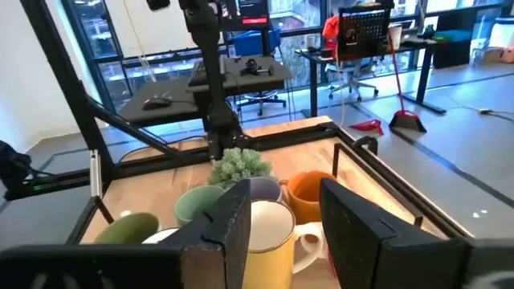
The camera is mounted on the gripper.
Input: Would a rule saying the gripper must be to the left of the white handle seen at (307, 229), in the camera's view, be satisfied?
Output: yes
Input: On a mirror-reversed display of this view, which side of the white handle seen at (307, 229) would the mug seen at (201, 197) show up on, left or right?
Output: right
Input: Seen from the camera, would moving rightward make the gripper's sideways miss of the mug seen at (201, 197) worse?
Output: yes
